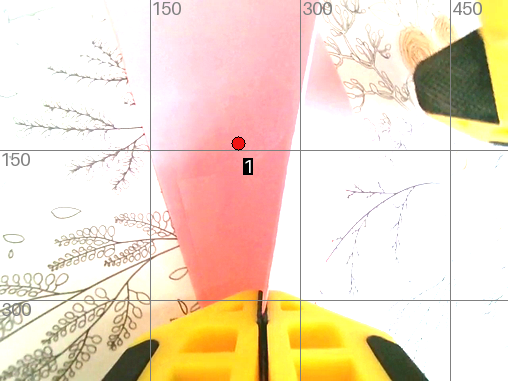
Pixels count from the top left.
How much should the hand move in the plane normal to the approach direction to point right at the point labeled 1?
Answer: 0.9 centimeters to the left, then 3.8 centimeters up
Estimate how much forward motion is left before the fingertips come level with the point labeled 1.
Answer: Around 4.0 centimeters
